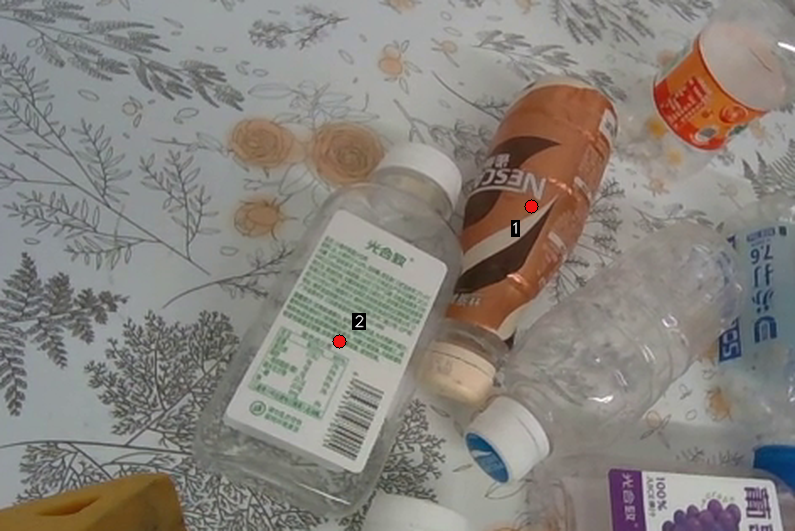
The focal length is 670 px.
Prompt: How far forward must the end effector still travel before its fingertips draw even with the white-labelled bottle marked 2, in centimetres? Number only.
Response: 14.4

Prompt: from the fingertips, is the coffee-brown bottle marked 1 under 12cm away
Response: Nope.

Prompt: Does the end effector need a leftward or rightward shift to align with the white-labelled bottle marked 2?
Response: left

